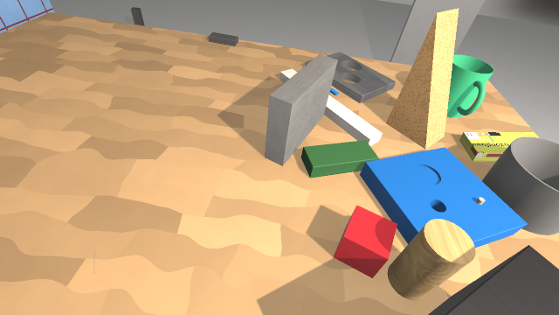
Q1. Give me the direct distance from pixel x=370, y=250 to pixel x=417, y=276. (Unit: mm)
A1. 44 millimetres

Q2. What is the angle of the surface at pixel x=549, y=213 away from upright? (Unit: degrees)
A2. 4 degrees

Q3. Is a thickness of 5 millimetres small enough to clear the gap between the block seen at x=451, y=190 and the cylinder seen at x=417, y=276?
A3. yes

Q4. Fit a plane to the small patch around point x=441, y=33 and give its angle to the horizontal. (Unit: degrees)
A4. 66 degrees

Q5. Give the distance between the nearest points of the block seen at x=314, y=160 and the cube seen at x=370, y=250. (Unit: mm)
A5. 80 millimetres

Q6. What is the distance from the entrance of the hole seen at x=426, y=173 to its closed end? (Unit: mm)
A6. 3 millimetres

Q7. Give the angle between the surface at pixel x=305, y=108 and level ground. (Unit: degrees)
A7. 90 degrees

